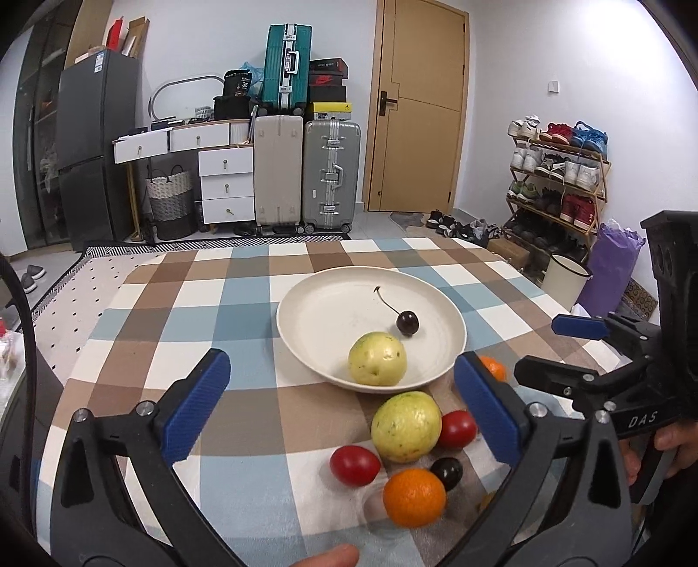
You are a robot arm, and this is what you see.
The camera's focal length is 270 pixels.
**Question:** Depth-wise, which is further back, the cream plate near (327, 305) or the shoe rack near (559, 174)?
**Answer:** The shoe rack

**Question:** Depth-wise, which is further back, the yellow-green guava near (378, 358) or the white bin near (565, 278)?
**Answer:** The white bin

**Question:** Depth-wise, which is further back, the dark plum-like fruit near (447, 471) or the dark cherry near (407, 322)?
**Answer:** The dark cherry

